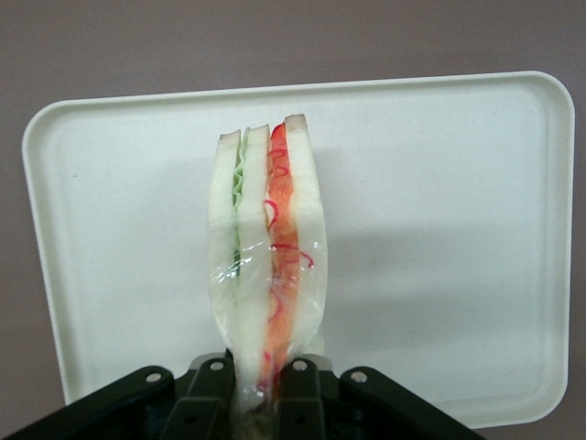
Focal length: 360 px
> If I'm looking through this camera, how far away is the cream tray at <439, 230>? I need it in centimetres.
26.3 centimetres
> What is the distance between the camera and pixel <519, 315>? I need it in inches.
10.8 inches
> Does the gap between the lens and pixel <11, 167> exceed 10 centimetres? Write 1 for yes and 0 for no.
1
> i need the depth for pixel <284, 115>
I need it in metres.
0.247 metres
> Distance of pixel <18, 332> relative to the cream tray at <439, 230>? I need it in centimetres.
31.7 centimetres
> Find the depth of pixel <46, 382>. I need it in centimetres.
26.3 centimetres
